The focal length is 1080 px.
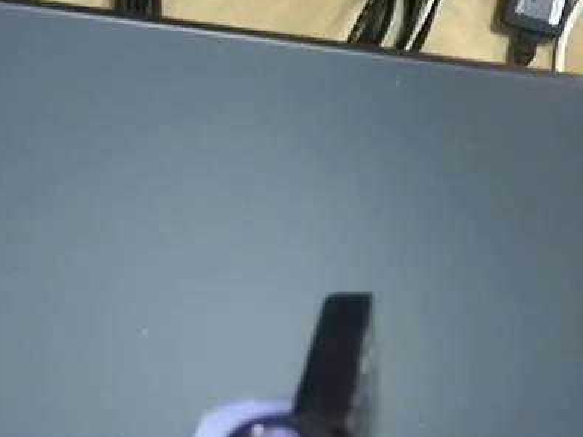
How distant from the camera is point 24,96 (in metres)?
0.438

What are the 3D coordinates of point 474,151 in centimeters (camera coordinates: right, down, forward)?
(7.4, -2.7, 43.5)

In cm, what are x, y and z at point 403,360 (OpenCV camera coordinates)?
(4.8, 6.1, 46.2)

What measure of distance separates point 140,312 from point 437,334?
4.83 inches

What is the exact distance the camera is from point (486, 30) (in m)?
1.222

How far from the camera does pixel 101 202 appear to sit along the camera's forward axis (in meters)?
0.448

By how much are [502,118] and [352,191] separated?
0.068 metres

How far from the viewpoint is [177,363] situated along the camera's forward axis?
466 mm

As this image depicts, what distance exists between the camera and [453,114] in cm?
43.2

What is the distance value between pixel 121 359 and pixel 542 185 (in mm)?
188

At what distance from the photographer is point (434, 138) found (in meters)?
0.435

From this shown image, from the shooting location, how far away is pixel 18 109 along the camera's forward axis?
1.443ft

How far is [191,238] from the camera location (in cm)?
45.1

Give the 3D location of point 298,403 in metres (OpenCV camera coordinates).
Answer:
(0.001, 0.022, 0.128)

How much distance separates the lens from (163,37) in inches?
16.95

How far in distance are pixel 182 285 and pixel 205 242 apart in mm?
21

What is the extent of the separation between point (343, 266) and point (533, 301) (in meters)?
0.082

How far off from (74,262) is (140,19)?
0.101 m
